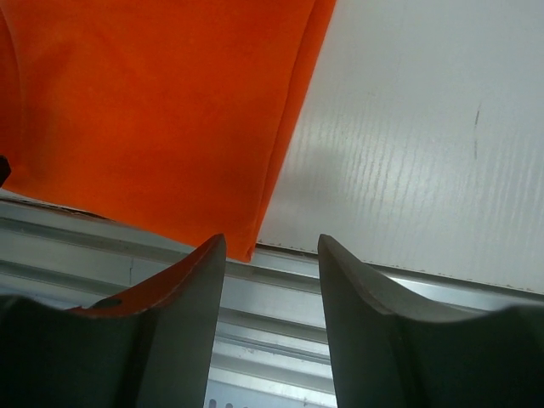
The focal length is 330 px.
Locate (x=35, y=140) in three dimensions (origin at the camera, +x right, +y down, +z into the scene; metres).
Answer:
(-0.147, -0.037, 0.200)

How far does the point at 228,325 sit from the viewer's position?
21.2 cm

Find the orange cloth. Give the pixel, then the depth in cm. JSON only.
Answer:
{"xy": [154, 111], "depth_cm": 19.6}

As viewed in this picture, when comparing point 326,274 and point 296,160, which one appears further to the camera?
point 296,160

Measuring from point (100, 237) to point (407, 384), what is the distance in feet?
0.69

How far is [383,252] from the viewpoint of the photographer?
0.20 metres

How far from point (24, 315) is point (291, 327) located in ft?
0.62

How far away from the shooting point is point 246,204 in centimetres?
19.8

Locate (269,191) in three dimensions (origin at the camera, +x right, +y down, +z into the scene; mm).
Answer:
(-4, -6, 201)

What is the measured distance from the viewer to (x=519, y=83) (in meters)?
0.18

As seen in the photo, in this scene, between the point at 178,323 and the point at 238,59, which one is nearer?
the point at 178,323

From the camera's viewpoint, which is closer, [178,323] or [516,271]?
[178,323]

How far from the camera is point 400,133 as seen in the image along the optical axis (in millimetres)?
191

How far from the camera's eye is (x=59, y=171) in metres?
0.20

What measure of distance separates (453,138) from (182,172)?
158 millimetres

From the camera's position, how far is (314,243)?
7.99 inches

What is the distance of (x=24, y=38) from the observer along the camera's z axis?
7.41 inches

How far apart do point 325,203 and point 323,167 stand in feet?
0.07
